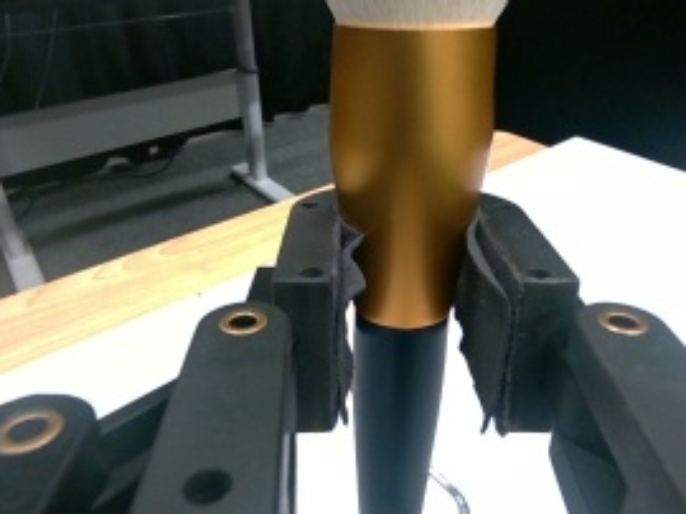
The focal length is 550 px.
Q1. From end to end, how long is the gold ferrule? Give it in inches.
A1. about 2.0 in

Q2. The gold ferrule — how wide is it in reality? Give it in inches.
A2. about 1.0 in

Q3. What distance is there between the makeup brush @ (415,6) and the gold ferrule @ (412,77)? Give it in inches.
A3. about 0.4 in

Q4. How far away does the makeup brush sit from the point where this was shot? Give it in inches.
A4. about 3.2 in

